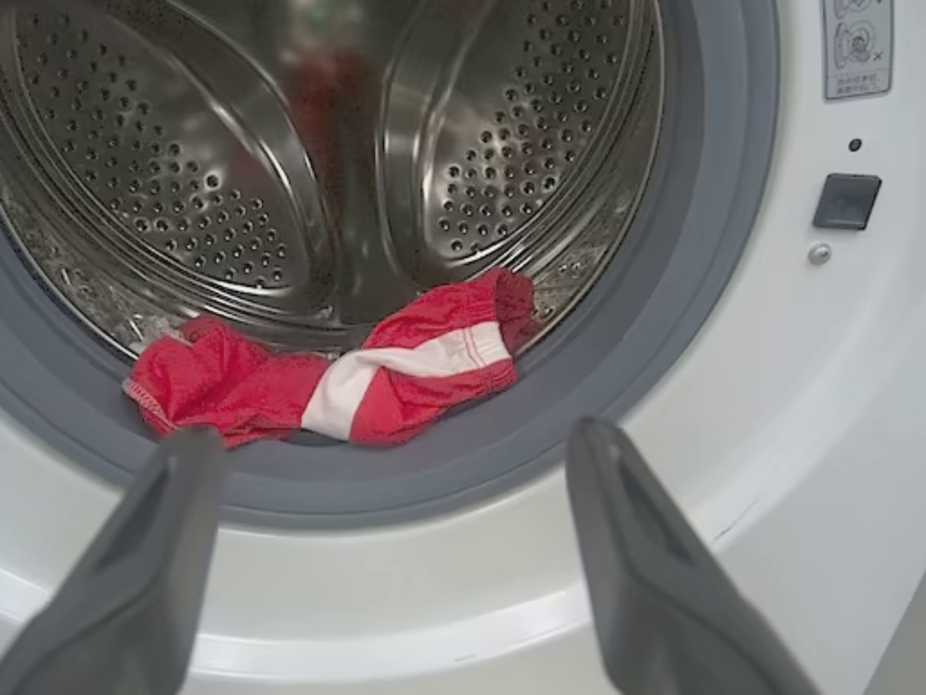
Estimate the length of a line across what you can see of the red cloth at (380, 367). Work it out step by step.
Real size: about 18.2 cm
Edge pixels: (139, 407), (520, 344)
Size in pixels = sqrt((520 - 139)^2 + (407 - 344)^2) = 386 px
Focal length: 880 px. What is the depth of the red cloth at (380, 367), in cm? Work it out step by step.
Depth = focal length * real size / size in pixels = 880 * 18.2 / 386 = 41.5 cm
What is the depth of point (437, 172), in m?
0.700
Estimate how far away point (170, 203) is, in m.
0.707
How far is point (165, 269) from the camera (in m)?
0.726
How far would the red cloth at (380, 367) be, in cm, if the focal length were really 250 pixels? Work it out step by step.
Depth = focal length * real size / size in pixels = 250 * 18.2 / 386 = 11.8 cm
